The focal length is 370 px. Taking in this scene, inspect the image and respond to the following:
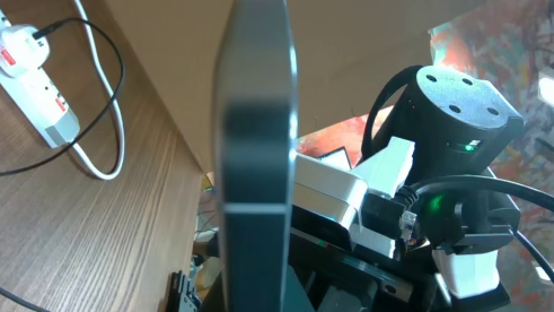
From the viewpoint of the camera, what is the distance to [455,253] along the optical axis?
273 mm

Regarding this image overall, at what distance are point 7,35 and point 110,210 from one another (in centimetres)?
27.0

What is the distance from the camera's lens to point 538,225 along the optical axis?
119.98 inches

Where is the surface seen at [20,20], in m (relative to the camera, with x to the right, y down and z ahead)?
(-0.352, -0.185, 0.479)

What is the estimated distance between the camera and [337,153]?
2502 mm

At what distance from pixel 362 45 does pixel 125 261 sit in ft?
2.204

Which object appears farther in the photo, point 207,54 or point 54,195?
point 207,54

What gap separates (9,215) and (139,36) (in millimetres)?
542

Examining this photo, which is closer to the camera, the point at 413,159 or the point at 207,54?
the point at 413,159

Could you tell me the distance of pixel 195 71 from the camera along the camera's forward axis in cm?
85.4

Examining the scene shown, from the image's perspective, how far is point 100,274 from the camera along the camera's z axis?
1.558 feet

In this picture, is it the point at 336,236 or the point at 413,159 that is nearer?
the point at 336,236

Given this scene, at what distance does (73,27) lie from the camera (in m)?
0.604

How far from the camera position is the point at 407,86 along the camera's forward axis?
0.221 m

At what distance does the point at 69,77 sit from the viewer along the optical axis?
54.4 cm

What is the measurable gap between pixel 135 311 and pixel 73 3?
1.733 feet

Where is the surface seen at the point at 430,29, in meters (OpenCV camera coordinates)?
(0.352, -0.290, 0.853)

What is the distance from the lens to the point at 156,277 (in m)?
0.599

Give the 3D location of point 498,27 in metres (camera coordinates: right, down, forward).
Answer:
(1.349, -0.783, 2.278)

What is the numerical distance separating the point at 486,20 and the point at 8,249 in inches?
102.58

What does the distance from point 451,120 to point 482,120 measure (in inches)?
0.66

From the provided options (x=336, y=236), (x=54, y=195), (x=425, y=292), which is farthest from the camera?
(x=54, y=195)

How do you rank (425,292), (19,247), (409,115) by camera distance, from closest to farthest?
(425,292) → (409,115) → (19,247)
